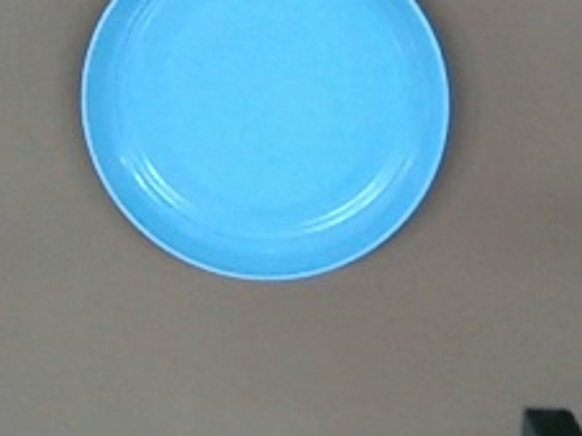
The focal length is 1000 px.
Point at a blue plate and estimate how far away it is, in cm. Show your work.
Location: (265, 93)
Edge pixels: (83, 101), (447, 101)
Size in pixels = 447 − 83 = 364 px
Real size ≈ 20.0 cm
Distance = focal length × real size / size in pixels = 1000 × 20.0 / 364 = 54.9 cm
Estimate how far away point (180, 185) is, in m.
0.567
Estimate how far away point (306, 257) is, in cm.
56.7
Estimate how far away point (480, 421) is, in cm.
60.3
